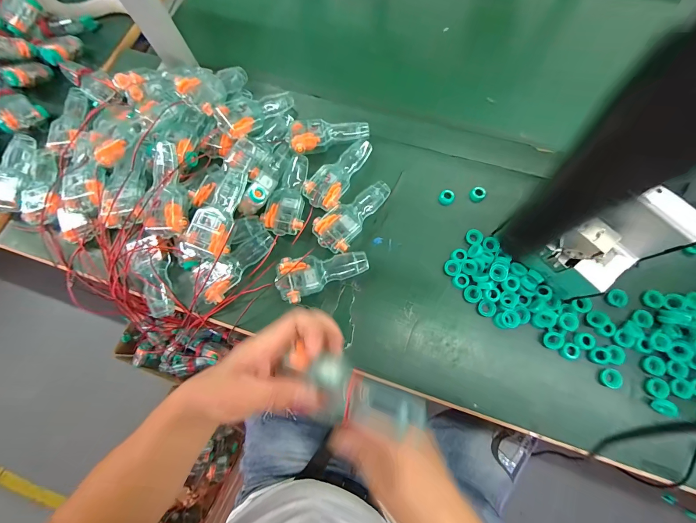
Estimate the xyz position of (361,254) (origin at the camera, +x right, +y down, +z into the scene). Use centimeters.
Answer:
(1.8, -0.9, 41.4)

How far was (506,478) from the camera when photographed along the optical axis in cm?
50.1

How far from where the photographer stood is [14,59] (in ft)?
1.670

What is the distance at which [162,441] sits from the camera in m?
0.280

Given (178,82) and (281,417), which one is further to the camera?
(281,417)

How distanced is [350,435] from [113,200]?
0.418 m

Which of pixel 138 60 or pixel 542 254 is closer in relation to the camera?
pixel 542 254

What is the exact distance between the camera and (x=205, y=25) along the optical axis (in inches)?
28.74

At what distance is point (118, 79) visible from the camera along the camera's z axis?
0.468 metres

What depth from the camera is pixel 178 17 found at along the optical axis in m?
0.678

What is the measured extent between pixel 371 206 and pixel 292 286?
0.161 metres

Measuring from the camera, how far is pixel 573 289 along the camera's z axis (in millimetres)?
383

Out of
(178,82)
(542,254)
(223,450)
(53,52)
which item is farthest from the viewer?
(223,450)

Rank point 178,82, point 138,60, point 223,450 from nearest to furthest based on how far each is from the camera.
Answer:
1. point 178,82
2. point 138,60
3. point 223,450

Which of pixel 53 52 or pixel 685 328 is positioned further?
pixel 53 52

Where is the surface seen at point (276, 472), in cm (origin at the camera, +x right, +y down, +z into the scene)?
(-11.0, 32.4, 46.7)

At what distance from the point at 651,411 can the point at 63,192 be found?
0.810 m

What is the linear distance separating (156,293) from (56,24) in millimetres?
570

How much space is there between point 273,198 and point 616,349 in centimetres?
49.2

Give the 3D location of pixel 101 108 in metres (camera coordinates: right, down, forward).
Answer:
(-0.407, -0.253, 0.502)

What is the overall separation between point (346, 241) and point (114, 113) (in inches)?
17.78

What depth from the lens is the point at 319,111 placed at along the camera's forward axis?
0.508 meters

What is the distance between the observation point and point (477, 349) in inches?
15.50
